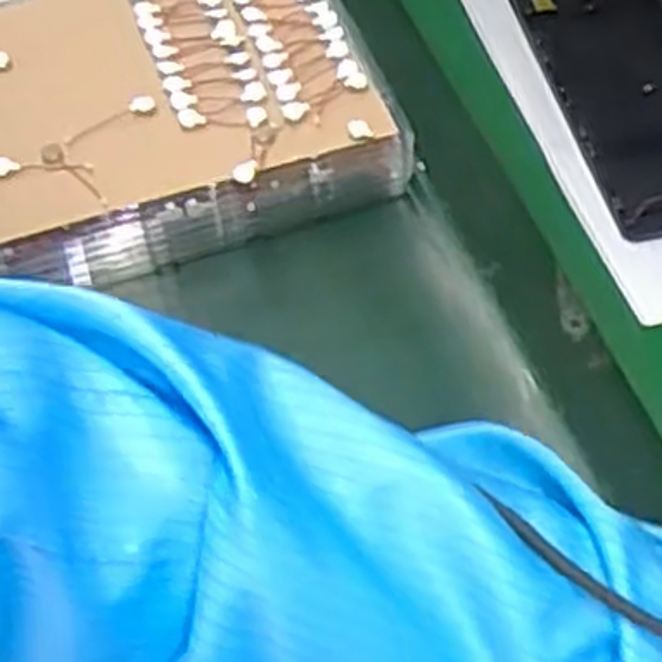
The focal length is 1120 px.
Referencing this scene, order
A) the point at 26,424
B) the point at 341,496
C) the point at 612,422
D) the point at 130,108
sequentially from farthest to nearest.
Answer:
the point at 130,108, the point at 612,422, the point at 341,496, the point at 26,424

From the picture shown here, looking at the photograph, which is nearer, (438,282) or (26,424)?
(26,424)

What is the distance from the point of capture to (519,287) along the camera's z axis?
0.53 m

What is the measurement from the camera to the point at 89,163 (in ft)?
1.75

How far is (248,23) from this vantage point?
580 mm

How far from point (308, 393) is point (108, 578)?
0.08 m

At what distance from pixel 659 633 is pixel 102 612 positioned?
15.7 centimetres

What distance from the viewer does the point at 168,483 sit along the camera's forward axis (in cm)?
29.5

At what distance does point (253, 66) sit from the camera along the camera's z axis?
564mm

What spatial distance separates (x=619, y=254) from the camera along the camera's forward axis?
55.6cm

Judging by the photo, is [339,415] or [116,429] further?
[339,415]

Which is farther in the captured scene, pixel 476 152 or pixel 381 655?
pixel 476 152

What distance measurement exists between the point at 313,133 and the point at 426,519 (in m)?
0.27

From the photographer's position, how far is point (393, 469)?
32.4 cm

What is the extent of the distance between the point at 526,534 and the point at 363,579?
0.170ft

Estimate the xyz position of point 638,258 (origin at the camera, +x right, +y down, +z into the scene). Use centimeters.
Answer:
(15.4, -3.6, 55.5)

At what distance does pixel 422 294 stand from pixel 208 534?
25.7 centimetres

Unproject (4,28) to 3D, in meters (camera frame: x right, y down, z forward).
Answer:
(-0.165, -0.154, 0.582)

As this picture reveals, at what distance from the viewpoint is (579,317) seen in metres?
0.52

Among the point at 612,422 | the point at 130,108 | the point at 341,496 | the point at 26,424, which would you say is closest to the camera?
the point at 26,424

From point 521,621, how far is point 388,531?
1.84 inches

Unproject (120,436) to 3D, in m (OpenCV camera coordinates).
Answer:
(-0.054, 0.027, 0.294)

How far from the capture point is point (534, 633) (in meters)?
0.32
